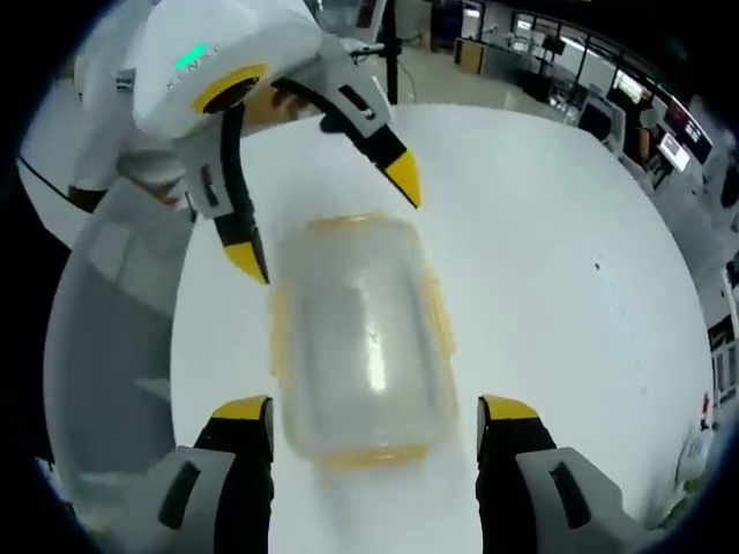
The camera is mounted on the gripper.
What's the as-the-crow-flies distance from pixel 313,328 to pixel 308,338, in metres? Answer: Close to 0.011 metres.
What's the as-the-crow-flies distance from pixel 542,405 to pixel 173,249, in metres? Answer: Close to 0.522 metres.
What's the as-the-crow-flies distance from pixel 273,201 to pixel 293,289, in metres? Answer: Close to 0.152 metres.
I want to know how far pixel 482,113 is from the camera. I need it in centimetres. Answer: About 45.6 centimetres from the camera.
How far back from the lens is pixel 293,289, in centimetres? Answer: About 24.9 centimetres.
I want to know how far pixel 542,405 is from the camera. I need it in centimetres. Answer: It's roughly 17.9 centimetres from the lens.
